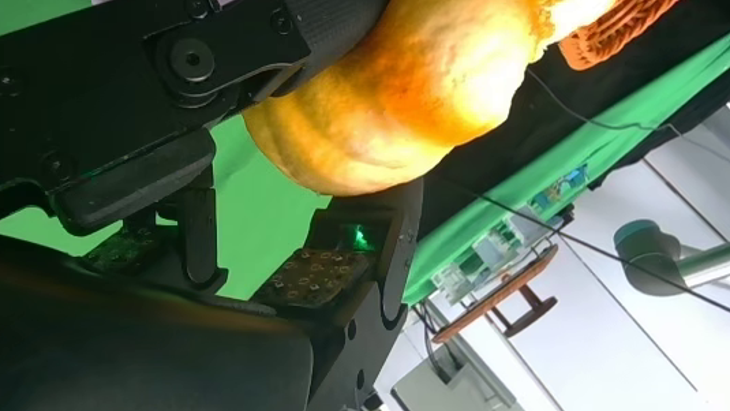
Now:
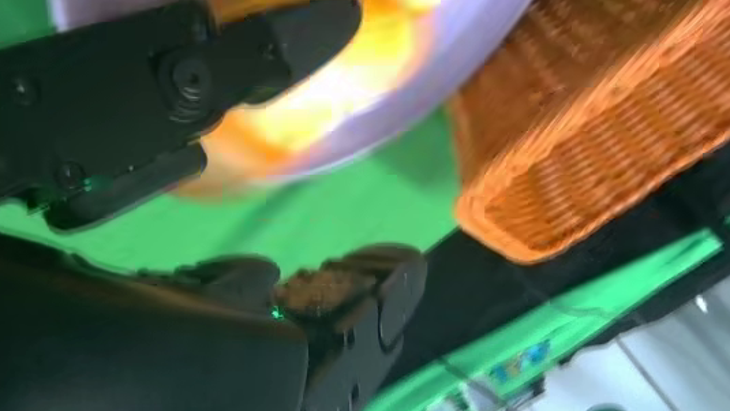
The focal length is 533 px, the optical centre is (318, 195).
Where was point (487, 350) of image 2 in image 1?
[529, 180]
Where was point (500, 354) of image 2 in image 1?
[541, 182]
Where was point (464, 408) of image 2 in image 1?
[509, 239]
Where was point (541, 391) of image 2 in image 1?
[571, 218]
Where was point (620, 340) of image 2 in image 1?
[645, 157]
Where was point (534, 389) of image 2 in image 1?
[564, 218]
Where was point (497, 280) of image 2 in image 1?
[533, 110]
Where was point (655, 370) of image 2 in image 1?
[682, 180]
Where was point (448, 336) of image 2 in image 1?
[488, 173]
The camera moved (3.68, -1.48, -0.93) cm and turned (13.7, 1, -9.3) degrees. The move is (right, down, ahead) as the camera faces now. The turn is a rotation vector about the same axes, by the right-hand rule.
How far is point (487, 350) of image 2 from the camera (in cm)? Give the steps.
Same point in image 1: (529, 180)
Lens distortion: small
With the camera's turn undone = (529, 180) rotated by (-13.7, -1, 9.3) degrees = (514, 343)
Disparity in x = 514 - 487 = 27 px
Pixels from centre = 514 - 318 = 196 px
Depth = (focal length * move right - pixels from centre * move ahead) / disparity = (533 * 3.68 - 196 * (-0.93)) / 27 = (1961.44 - (-182.28)) / 27 = 2143.72 / 27 = 79.4 cm
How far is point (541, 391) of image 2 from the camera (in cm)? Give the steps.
Same point in image 1: (571, 218)
Lens distortion: small
With the camera's turn undone = (571, 218) rotated by (-13.7, -1, 9.3) degrees = (554, 391)
Disparity in x = 554 - 541 = 13 px
Pixels from centre = 554 - 318 = 236 px
Depth = (focal length * move right - pixels from centre * move ahead) / disparity = (533 * 3.68 - 236 * (-0.93)) / 13 = (1961.44 - (-219.48)) / 13 = 2180.92 / 13 = 167.8 cm
